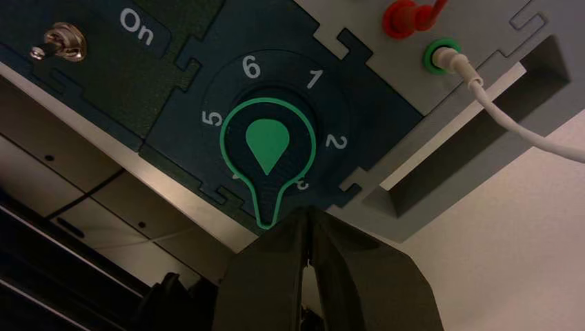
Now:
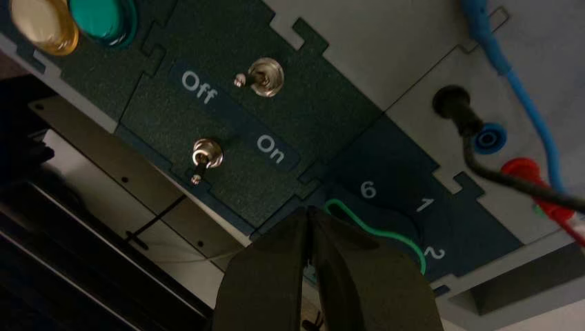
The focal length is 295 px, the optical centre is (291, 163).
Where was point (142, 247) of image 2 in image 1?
[77, 235]
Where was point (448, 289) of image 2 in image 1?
[359, 189]
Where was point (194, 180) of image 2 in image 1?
[34, 54]
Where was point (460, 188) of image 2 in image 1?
[346, 51]
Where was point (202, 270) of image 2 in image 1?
[144, 252]
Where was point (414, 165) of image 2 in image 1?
[293, 26]
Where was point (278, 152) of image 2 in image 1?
[146, 30]
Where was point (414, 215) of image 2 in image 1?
[306, 95]
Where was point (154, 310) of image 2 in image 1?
[75, 288]
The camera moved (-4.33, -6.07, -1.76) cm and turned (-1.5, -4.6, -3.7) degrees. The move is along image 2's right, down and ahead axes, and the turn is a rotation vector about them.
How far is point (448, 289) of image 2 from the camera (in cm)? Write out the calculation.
Match in image 1: (359, 189)
Lens distortion: small
Without the rotation = (359, 189) rotated by (1.5, 4.6, 3.7) degrees = (383, 187)
Shift in y = 187 - 289 = -102 px
Pixels from centre = 187 - 163 = 24 px
Depth = (focal length × move down - pixels from centre × move ahead) / shift = (295 × (-6.07) - 24 × (-1.76)) / (-102) = (-1790.65 - (-42.24)) / (-102) = -1748.41 / (-102) = 17.1 cm
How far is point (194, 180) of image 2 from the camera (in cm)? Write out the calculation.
Match in image 1: (34, 54)
Lens distortion: small
Without the rotation = (34, 54) rotated by (1.5, 4.6, 3.7) degrees = (78, 37)
Shift in y = 37 - 180 = -143 px
Pixels from centre = 37 - 163 = -126 px
Depth = (focal length × move down - pixels from centre × move ahead) / shift = (295 × (-6.07) - (-126) × (-1.76)) / (-143) = (-1790.65 - 221.76) / (-143) = -2012.41 / (-143) = 14.1 cm
